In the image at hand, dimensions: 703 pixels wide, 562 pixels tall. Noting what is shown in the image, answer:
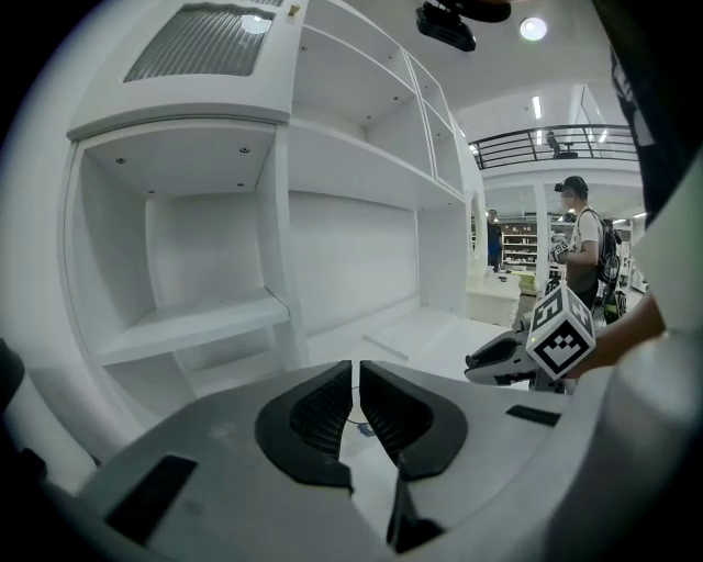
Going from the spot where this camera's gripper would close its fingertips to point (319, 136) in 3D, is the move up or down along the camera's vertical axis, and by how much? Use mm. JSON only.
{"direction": "up", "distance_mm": 262}

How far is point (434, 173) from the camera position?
389 millimetres

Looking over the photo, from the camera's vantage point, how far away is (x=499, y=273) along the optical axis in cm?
143.8

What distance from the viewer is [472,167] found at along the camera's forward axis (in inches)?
55.33

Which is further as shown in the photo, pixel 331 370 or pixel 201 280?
pixel 201 280

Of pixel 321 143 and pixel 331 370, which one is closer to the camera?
pixel 331 370

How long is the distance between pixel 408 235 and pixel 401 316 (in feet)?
1.21

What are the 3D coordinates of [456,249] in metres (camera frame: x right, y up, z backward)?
(0.437, 0.131, -0.631)

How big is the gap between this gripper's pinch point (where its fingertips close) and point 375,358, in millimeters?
406

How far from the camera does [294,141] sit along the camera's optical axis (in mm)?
194

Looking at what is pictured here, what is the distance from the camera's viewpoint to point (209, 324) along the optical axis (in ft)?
0.51

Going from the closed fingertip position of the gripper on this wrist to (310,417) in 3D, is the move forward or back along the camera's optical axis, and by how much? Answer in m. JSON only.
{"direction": "back", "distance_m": 0.047}

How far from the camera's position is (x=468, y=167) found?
50.70 inches

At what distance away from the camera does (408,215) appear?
0.71 meters

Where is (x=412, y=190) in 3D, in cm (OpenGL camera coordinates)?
(17.9, 27.4, -45.0)

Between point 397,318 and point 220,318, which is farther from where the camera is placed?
point 397,318

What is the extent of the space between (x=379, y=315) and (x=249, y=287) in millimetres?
457

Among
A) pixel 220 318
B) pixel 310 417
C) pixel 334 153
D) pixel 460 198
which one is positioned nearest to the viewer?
pixel 310 417

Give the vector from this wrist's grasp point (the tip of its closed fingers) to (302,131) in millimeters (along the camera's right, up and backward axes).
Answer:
(-77, 257, -65)

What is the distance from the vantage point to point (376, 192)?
46.7cm

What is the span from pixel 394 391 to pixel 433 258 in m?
0.76

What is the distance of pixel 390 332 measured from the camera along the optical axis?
589 millimetres

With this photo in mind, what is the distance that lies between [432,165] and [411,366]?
56.2cm

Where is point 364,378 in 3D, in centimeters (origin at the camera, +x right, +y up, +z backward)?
(0.7, -6.3, -9.8)

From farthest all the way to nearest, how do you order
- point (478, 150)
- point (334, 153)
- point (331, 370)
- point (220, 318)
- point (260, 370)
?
point (478, 150), point (260, 370), point (334, 153), point (220, 318), point (331, 370)

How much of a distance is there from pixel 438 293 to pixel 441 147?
26.04 inches

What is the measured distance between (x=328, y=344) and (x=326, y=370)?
43.9 cm
